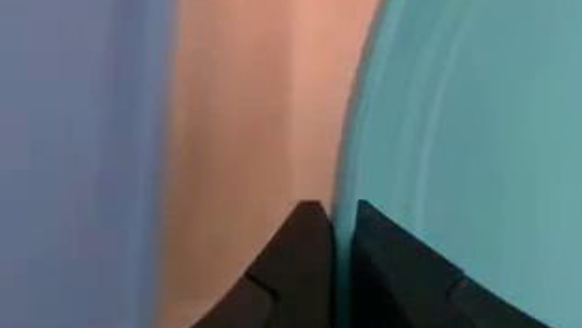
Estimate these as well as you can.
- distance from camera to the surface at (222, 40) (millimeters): 262
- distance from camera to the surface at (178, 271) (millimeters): 240
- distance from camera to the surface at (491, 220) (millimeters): 130
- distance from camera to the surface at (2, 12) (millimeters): 222
